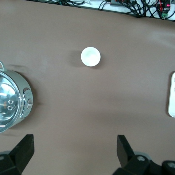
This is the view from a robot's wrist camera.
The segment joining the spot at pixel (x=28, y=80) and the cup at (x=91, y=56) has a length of 31 centimetres.
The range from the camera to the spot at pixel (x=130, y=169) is 9 centimetres.
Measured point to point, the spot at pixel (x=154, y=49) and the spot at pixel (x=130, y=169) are 68 centimetres apart.
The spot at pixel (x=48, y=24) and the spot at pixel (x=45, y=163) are 65 centimetres apart.
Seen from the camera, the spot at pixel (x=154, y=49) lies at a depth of 66 centimetres.
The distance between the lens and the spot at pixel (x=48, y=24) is 63 centimetres.
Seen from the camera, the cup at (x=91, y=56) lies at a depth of 58 centimetres.
